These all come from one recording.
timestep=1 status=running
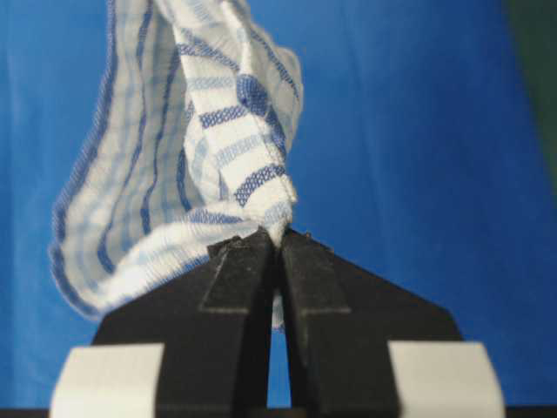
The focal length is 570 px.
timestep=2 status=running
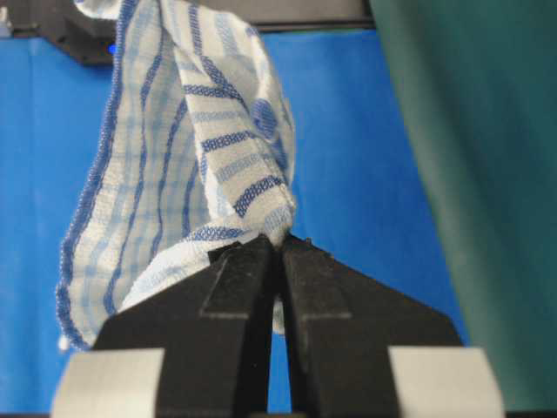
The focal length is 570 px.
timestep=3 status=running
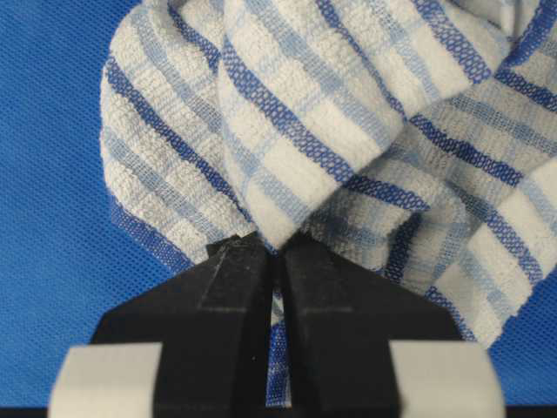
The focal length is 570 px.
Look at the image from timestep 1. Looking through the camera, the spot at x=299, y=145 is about 0.417 m away.
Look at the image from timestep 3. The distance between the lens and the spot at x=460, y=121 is 0.162 m.
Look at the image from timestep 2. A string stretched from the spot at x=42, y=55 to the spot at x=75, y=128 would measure 0.063 m.
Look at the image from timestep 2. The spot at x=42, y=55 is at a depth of 0.426 m.
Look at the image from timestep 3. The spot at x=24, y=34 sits 0.184 m from the camera.
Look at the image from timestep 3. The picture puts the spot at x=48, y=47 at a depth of 0.184 m.
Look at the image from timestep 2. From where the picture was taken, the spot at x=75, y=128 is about 0.417 m away.
